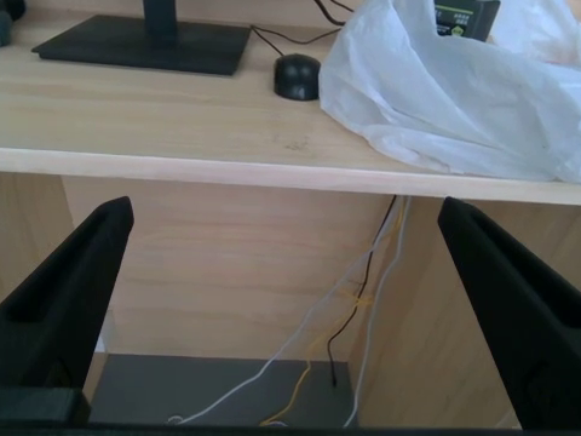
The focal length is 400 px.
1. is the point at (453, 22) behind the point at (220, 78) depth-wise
Nope.
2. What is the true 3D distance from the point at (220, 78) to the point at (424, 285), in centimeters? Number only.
53.7
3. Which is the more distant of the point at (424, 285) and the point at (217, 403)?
point at (217, 403)
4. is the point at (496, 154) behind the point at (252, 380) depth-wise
Nope.
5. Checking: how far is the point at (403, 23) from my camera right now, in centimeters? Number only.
28.7
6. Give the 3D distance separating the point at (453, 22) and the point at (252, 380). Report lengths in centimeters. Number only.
99.0
